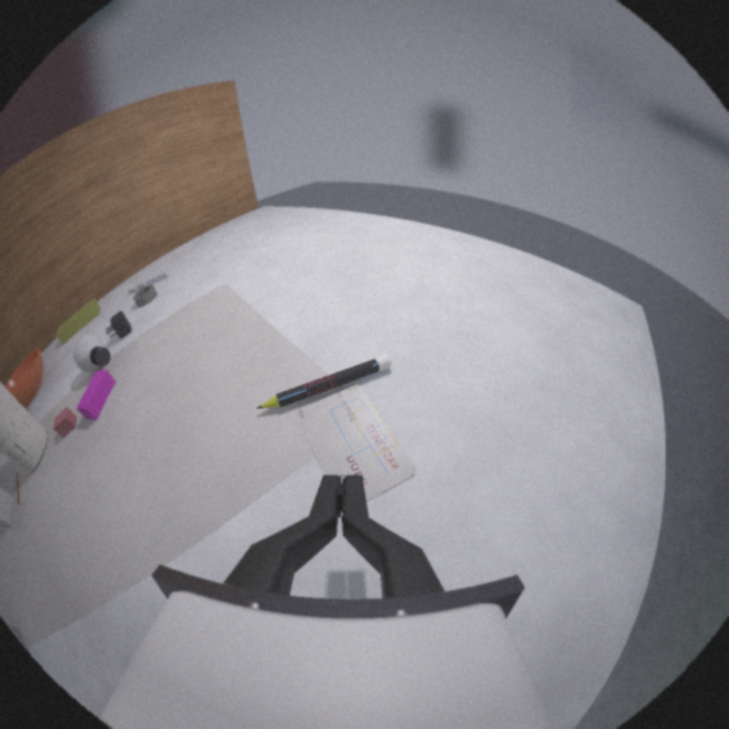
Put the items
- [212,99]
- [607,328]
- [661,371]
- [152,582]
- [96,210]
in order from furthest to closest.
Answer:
[661,371], [212,99], [96,210], [607,328], [152,582]

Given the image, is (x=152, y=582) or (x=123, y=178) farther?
(x=123, y=178)

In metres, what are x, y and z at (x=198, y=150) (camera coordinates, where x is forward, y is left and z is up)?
(0.511, 0.471, 0.608)

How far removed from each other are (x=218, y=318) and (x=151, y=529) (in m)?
0.250

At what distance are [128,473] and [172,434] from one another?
0.060 metres

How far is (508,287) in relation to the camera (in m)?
0.311

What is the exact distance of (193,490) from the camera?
160 millimetres

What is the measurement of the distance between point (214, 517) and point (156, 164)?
83.3 cm

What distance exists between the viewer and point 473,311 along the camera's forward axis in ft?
0.910

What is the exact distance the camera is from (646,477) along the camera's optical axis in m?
0.126

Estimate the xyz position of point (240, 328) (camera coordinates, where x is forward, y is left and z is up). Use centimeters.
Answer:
(28.6, 13.9, 4.0)

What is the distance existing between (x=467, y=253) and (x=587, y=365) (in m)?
0.250

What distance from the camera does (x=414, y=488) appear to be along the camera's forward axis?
0.521ft

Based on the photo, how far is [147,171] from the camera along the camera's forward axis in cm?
43.3

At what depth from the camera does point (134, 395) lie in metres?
0.227

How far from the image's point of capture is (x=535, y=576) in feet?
0.350

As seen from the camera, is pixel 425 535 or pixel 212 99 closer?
pixel 425 535

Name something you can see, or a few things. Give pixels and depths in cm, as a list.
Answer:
- plug (119,326): 29.1 cm
- bulb (90,353): 23.2 cm
- marker (328,382): 21.0 cm
- block (96,395): 20.8 cm
- card (356,440): 18.5 cm
